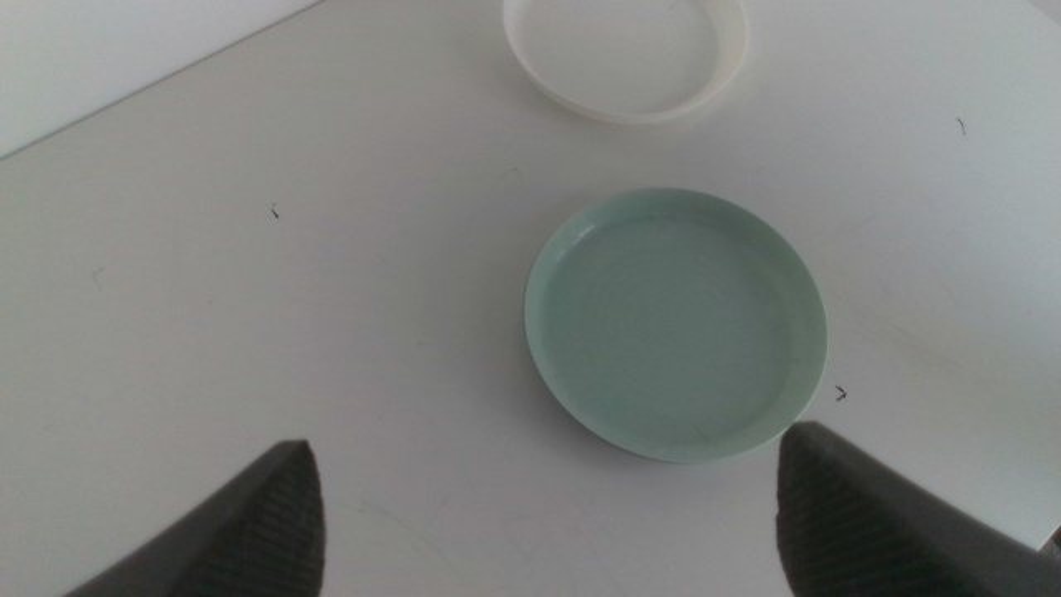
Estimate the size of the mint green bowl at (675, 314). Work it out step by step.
Actual size ≈ 18.4 cm
Edge pixels: (540, 257), (812, 393)
Size in pixels = sqrt((812 - 540)^2 + (393 - 257)^2) = 304 px
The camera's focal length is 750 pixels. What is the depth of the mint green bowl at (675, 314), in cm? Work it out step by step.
Depth = focal length * actual size / size in pixels = 750 * 18.4 / 304 = 45.4 cm
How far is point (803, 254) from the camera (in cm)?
52.3
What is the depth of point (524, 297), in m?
0.462
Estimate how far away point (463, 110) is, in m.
0.579
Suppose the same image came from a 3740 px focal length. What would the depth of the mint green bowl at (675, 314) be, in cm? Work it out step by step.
Depth = focal length * actual size / size in pixels = 3740 * 18.4 / 304 = 226.4 cm
